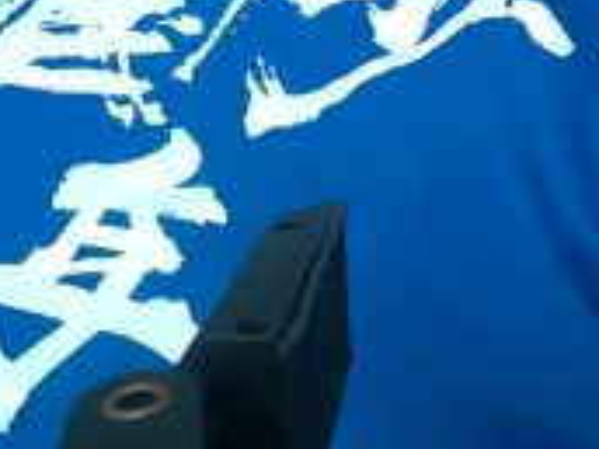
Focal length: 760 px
In the real scene, the point at (189, 26) and the T-shirt at pixel (440, 137) are separated by 6.8 cm, point to point.
The camera depth at the T-shirt at pixel (440, 137) is 15.8 cm.
Of the pair the point at (189, 26) and the point at (360, 203), the one farther out is the point at (189, 26).
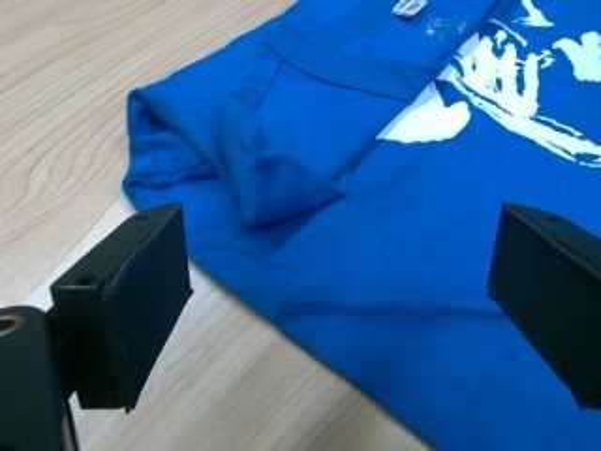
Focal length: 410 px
In the real scene, the point at (543, 188) and the shirt at pixel (436, 215) are separated by 4.8 cm, point to point.
The camera depth at the point at (158, 121) is 15.9 cm.
Of the pair the shirt at pixel (436, 215) and the point at (49, 361), the one farther out is the shirt at pixel (436, 215).
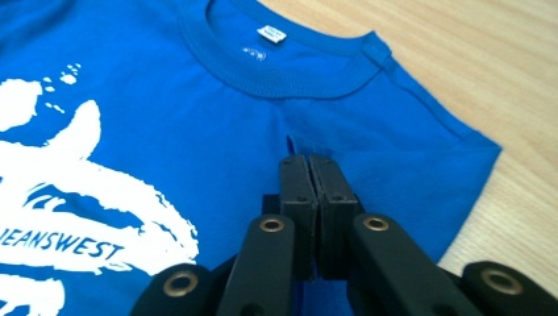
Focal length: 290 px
In the real scene, the T-shirt at pixel (165, 99) and the point at (124, 36) are separated by 5.7 cm, point to point.
The camera depth at the T-shirt at pixel (165, 99) is 15.4 cm.
Of the pair the point at (124, 36) and the point at (474, 165), the one farther out is the point at (124, 36).
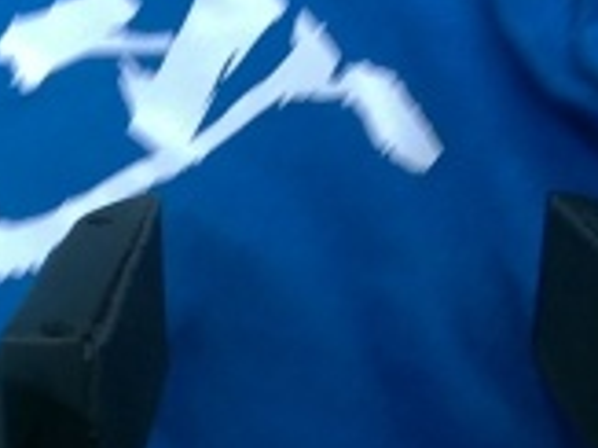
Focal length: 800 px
In the real scene, the point at (478, 427) and the fabric at pixel (365, 310) are separated by 1.8 cm, point to point.
The camera depth at the point at (464, 112) is 10.6 cm.
